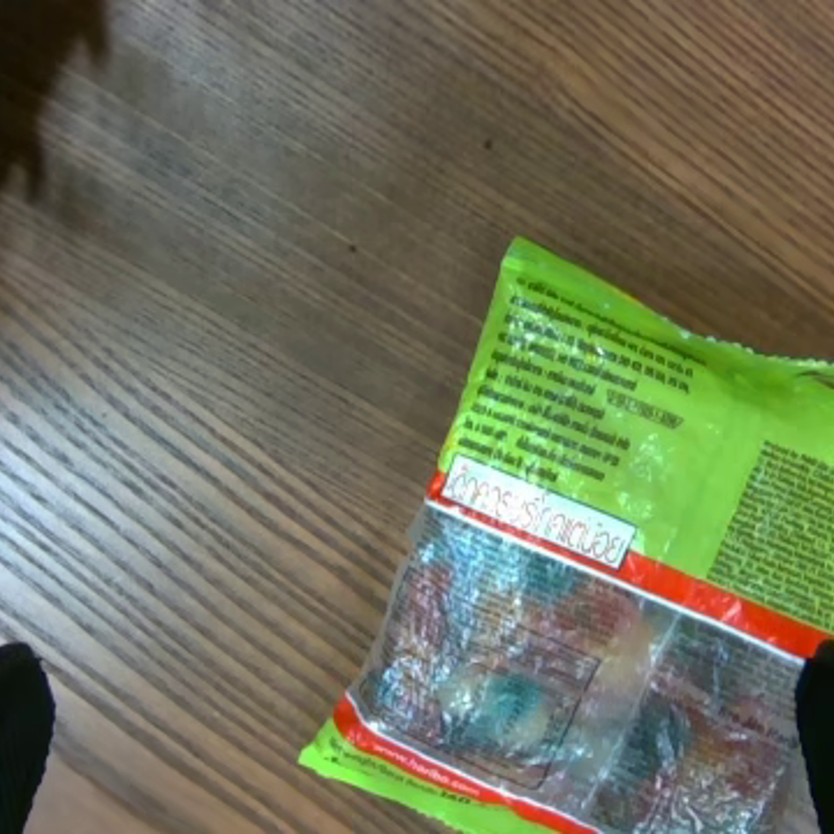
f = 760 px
### How far are the fingers' ends from the packet in centimeters? No need to be exact. Answer in a sentence.
Distance is 12 cm.

